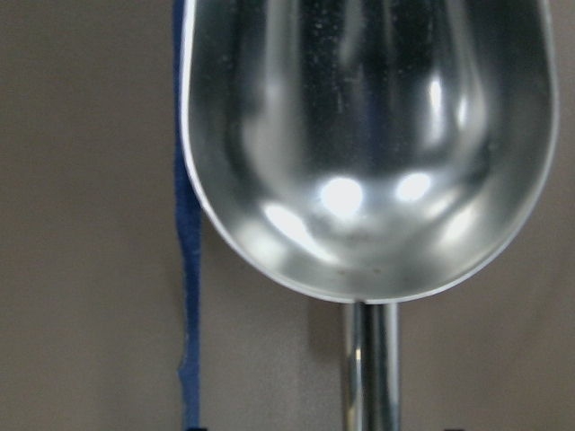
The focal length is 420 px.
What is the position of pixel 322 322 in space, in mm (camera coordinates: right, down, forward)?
(15, 46, 176)

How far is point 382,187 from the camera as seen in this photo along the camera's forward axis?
130 mm

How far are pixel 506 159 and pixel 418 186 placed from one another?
0.028m

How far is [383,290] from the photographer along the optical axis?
0.393 ft

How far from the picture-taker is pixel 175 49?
0.457 ft

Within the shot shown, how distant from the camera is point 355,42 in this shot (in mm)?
127

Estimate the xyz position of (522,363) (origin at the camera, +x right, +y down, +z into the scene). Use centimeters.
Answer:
(10.7, 6.8, 18.9)

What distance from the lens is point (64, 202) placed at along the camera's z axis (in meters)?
0.154

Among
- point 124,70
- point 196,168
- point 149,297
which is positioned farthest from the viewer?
point 149,297

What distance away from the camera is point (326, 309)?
0.571ft

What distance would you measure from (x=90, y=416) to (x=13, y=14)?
0.531ft

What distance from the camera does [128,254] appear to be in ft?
0.531

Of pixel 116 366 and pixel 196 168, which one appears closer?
pixel 196 168

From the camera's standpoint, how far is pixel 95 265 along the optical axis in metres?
0.162

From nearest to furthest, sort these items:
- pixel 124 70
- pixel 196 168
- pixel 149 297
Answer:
pixel 196 168 → pixel 124 70 → pixel 149 297

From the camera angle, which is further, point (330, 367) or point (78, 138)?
point (330, 367)

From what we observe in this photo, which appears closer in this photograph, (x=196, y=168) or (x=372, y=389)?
(x=196, y=168)

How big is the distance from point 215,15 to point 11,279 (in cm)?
12.7

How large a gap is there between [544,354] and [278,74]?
17.2 centimetres

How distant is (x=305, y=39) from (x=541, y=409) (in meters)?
0.201

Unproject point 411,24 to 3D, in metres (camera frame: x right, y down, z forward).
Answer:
(0.037, -0.057, 0.125)

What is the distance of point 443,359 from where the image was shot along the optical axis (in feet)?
0.610
